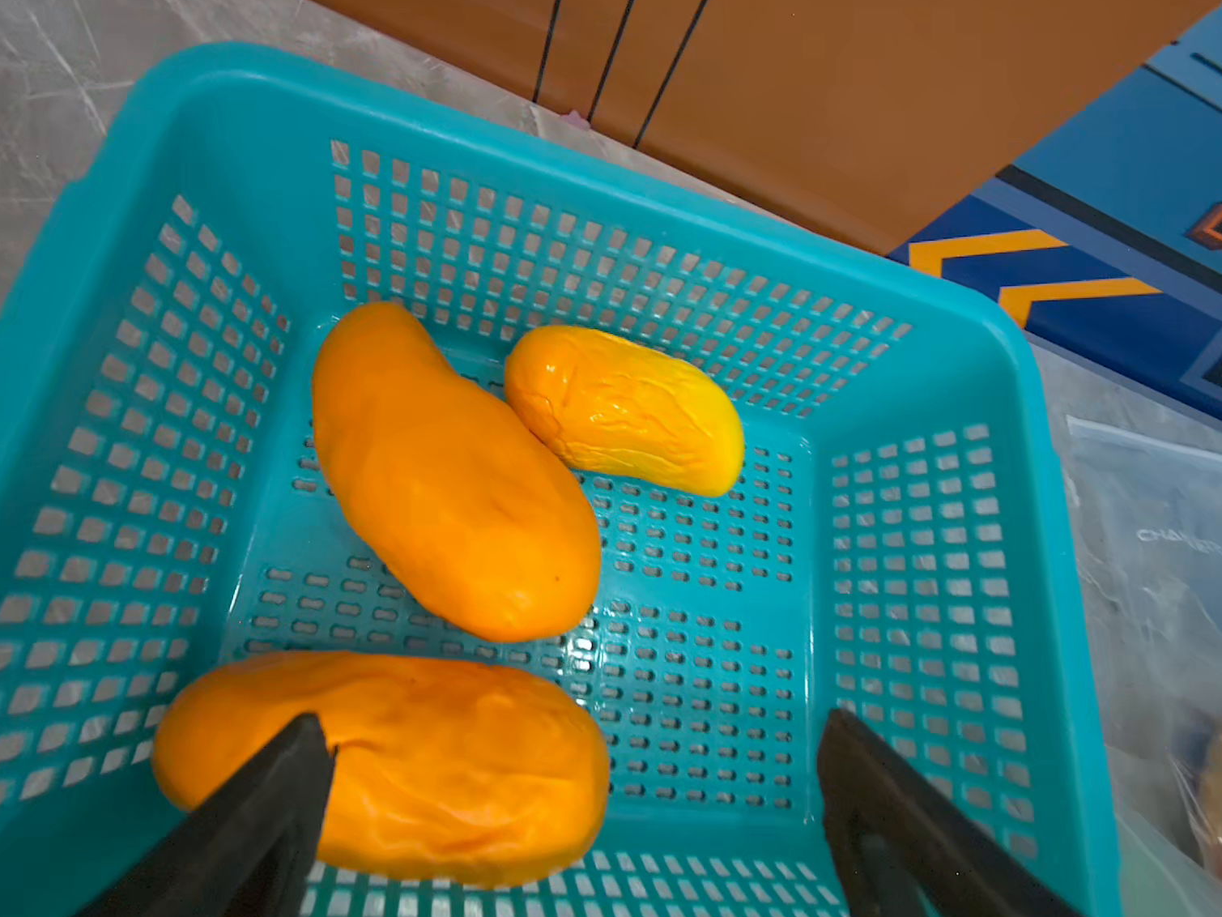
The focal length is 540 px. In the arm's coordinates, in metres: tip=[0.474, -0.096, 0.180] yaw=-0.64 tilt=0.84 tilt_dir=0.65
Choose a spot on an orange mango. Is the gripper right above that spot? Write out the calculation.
Orange mango: at (398, 762)
Going straight down, the gripper lands at: (491, 688)
Offset right in the picture ~ -0.028 m
Offset up in the picture ~ -0.017 m
Picture right, in the arm's axes = (cos(yaw), sin(yaw)) = (cos(-0.64), sin(-0.64)) = (0.802, -0.597)
Picture up, in the arm's axes = (-sin(yaw), cos(yaw)) = (0.597, 0.802)
Move = offset right * picture right + offset up * picture up = -0.028 * (0.802, -0.597) + (-0.017) * (0.597, 0.802) = (-0.033, 0.003) m
Goal = tip + move = (0.474, -0.096) + (-0.033, 0.003) = (0.441, -0.093) m
Distance to move = sqrt((-0.033)**2 + 0.003**2) = 0.033 m
Lined up (within 0.02 m)? 0.033 >= 0.02, so no
